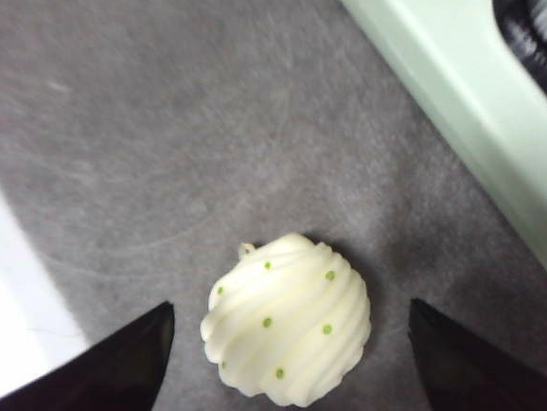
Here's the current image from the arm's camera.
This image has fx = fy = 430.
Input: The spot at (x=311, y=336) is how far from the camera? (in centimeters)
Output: Roughly 13.3 cm
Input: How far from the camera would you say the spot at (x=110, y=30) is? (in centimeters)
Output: Roughly 18.5 cm
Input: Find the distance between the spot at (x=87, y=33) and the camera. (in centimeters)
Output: Roughly 18.6 cm
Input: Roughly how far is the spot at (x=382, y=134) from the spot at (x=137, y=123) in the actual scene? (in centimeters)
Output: Roughly 10.0 cm
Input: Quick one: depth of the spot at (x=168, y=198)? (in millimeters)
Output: Roughly 173 mm
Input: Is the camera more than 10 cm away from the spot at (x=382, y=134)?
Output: Yep
